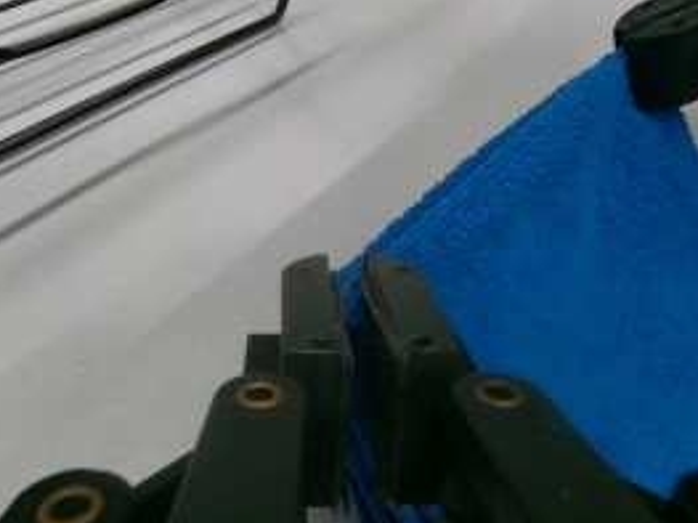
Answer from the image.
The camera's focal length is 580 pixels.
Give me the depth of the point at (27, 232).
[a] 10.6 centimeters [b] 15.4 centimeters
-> [b]
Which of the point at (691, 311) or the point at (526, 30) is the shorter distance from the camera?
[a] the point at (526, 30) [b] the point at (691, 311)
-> [b]
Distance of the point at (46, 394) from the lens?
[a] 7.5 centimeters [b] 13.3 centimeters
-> [b]
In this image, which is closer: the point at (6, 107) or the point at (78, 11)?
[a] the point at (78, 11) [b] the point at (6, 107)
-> [b]
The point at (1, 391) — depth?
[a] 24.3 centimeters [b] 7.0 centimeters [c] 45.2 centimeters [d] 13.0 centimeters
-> [d]
